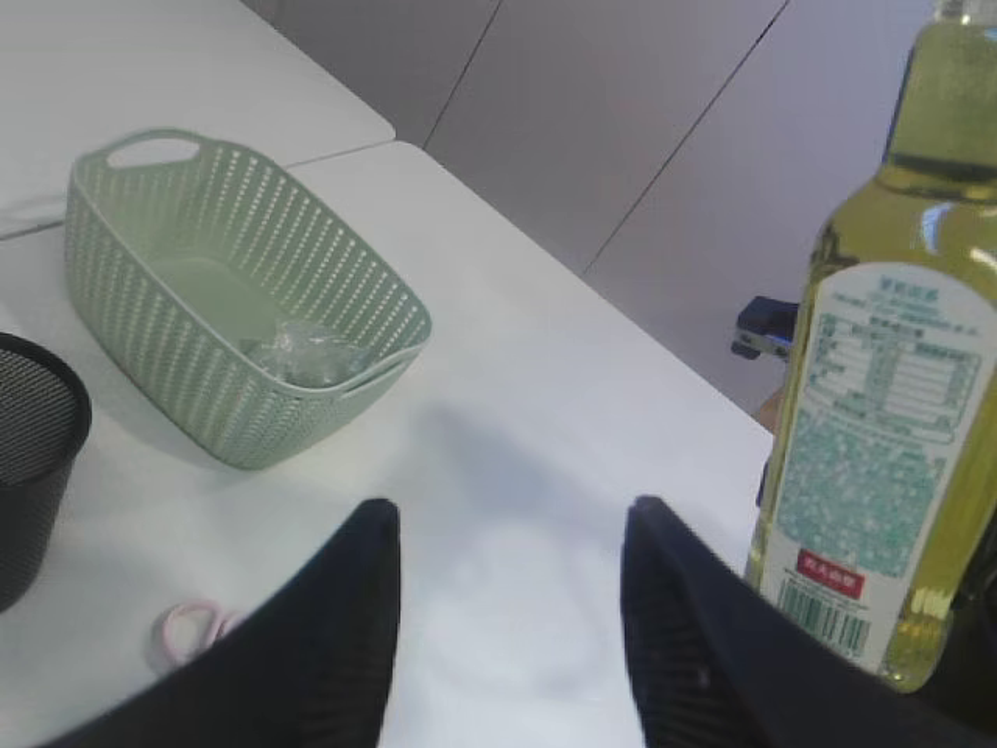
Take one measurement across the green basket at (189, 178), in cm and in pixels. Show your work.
Real span ≈ 17.4 cm
Opposite edges: (129, 378), (313, 194)
Span in the image = sqrt((313 - 129)^2 + (378 - 194)^2) = 260 px
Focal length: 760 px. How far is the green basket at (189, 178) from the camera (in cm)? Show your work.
Distance from the camera = focal length * real span / span in the image = 760 * 17.4 / 260 = 50.9 cm
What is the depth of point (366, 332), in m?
0.537
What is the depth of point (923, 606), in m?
0.209
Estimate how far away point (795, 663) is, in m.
0.075
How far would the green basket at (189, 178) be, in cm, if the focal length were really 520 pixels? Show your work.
Distance from the camera = focal length * real span / span in the image = 520 * 17.4 / 260 = 34.8 cm
